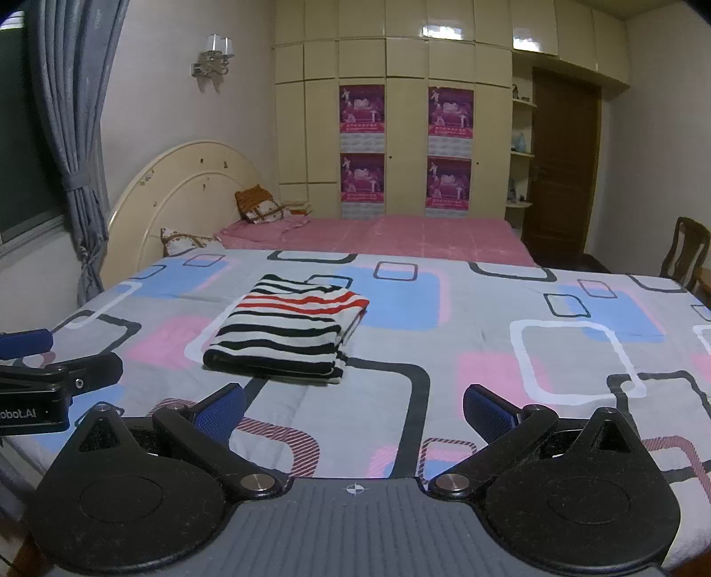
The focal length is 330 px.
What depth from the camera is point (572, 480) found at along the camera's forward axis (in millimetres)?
46

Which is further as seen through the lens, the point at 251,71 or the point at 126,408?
the point at 251,71

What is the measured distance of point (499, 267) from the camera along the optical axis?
2.878ft

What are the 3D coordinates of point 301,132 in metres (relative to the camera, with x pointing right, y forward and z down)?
(-0.467, 2.673, -1.568)

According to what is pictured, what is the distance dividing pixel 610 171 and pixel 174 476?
4.015m

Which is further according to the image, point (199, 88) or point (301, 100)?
point (301, 100)

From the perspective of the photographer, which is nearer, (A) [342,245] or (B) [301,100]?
(A) [342,245]

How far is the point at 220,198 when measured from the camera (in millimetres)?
1947

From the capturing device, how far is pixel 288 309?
0.563m

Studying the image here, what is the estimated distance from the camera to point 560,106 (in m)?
2.455

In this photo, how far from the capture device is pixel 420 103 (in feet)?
7.879

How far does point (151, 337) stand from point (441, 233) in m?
1.741

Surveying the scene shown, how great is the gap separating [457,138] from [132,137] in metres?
2.445

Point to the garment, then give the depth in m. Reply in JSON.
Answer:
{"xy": [289, 329], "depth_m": 0.506}

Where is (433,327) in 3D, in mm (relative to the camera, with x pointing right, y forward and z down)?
(144, 591, 39)

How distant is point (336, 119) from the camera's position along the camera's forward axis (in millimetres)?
2584

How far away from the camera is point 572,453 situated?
2.14 inches

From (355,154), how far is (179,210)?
1702 mm
